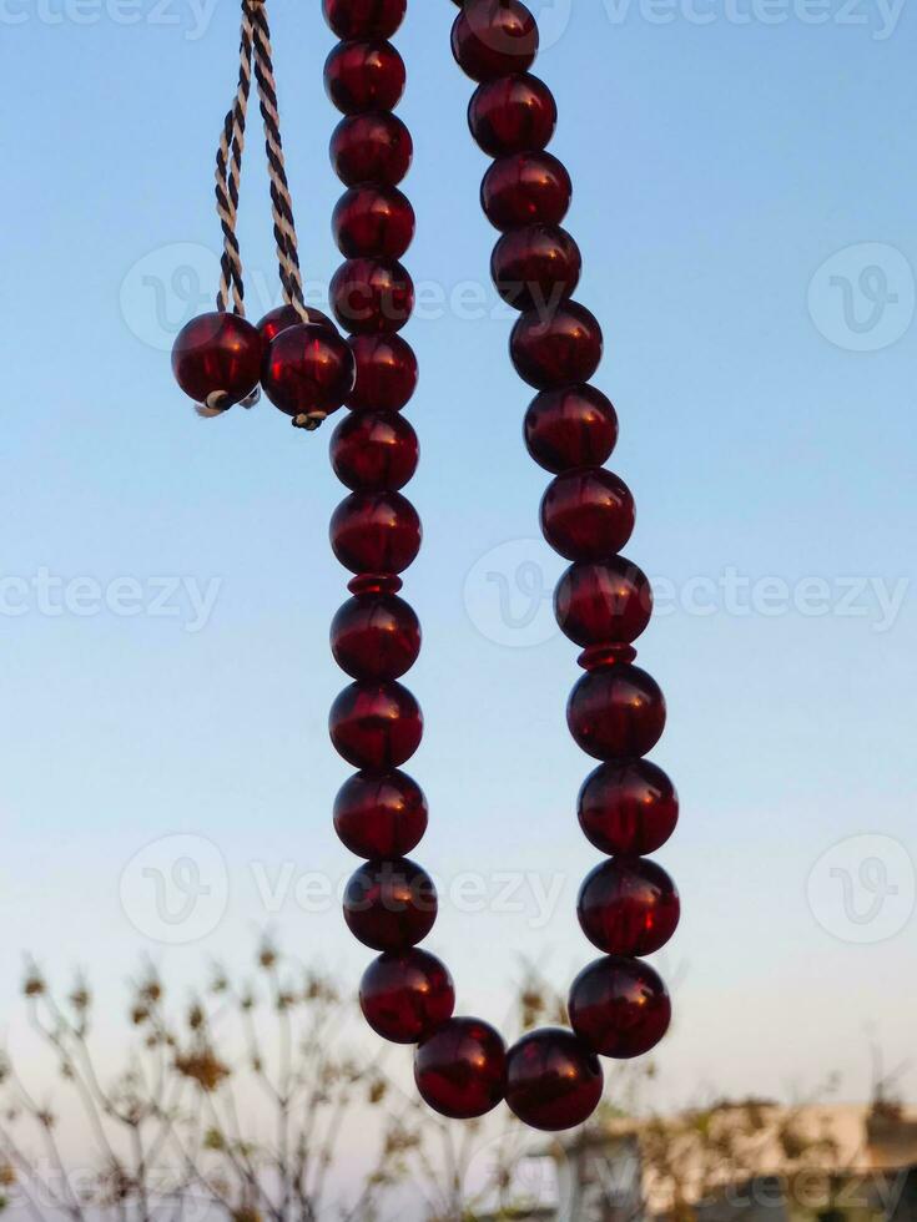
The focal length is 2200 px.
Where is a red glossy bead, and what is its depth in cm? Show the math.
Pixel: (462, 1069)
Edges: (451, 1119), (474, 1019)
Size in pixels = √((474 − 451)² + (1119 − 1019)²) = 103 px
Real size ≈ 1.0 cm
Depth = focal length × real size / size in pixels = 2200 × 1.0 / 103 = 21.4 cm
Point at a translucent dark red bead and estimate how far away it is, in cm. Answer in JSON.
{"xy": [553, 1080], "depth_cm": 21.3}
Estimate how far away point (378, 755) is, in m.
0.228
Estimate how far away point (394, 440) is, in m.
0.238
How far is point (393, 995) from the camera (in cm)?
22.0
